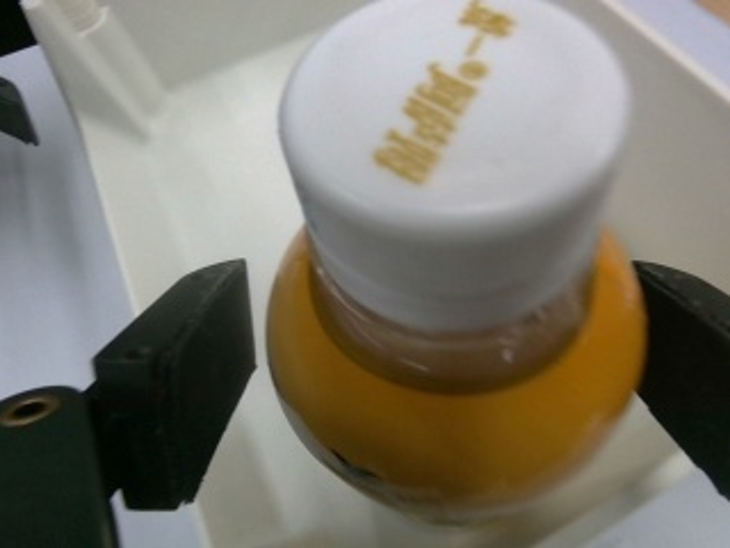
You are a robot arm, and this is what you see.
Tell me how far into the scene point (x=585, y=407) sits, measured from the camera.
2.7 in
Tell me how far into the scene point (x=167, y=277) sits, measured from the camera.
8.9 in
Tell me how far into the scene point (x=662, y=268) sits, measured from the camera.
3.5 in
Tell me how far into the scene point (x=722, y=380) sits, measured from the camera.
2.8 in
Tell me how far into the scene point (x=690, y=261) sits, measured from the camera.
7.2 in
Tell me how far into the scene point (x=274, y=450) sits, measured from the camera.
7.6 in
